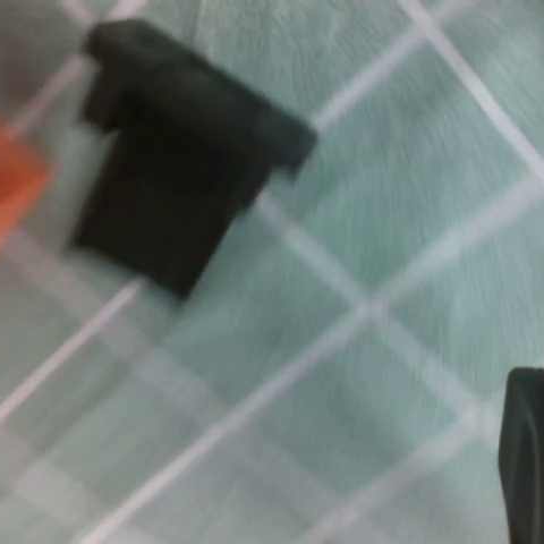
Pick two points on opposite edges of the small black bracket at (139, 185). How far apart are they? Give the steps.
Actual size ~ 4.9 cm
Edge pixels: (97, 252), (216, 68)
Apparent size = sqrt((216 - 97)**2 + (252 - 68)**2) = 219 px
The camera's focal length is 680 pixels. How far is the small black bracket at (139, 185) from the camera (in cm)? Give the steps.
Depth = focal length * actual size / apparent size = 680 * 4.9 / 219 = 15.2 cm
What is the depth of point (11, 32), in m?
0.143
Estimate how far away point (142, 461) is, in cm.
18.5
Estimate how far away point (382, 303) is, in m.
0.162
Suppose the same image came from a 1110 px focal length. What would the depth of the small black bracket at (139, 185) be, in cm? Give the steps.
Depth = focal length * actual size / apparent size = 1110 * 4.9 / 219 = 24.8 cm
